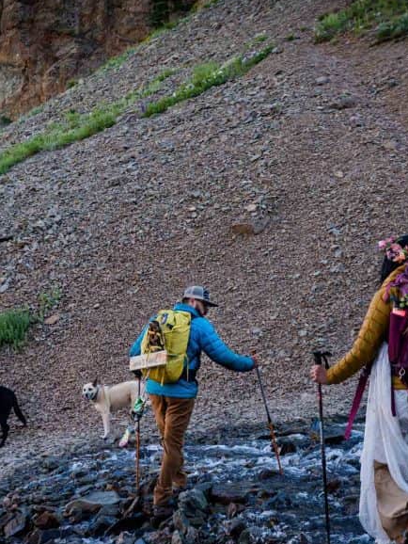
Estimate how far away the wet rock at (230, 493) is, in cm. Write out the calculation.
Edges: (210, 494), (247, 494)
Actual size ≈ 34.6 cm
Size in pixels = 247 - 210 = 37 px
Focal length ≈ 620 px
Distance = focal length * actual size / size in pixels = 620 * 34.6 / 37 = 579.8 cm
